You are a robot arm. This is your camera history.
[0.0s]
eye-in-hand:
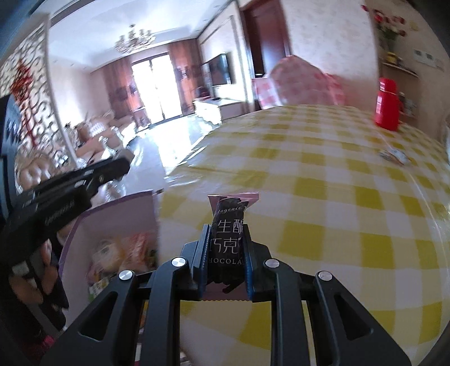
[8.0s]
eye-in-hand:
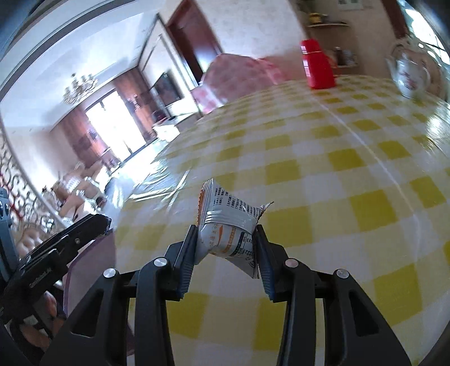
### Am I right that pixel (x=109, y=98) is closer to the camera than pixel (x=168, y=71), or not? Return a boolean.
False

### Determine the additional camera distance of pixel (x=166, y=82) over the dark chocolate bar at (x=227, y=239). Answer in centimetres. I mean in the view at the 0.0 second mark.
413.3 cm

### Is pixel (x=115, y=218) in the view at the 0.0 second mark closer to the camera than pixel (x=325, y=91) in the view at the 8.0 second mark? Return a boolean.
True

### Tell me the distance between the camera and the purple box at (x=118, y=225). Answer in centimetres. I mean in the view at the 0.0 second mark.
39.1 cm

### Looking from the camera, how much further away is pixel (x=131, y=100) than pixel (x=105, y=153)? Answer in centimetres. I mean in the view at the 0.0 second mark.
203.7 cm

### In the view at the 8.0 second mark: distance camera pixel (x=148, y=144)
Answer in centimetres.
484.4 cm

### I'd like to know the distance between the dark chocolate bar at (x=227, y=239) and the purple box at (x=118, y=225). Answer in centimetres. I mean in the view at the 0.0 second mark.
41.5 cm

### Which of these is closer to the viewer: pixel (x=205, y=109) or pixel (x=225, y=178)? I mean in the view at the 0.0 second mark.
Pixel (x=225, y=178)

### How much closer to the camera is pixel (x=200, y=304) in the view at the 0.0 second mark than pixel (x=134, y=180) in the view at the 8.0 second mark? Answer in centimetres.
288.0 cm

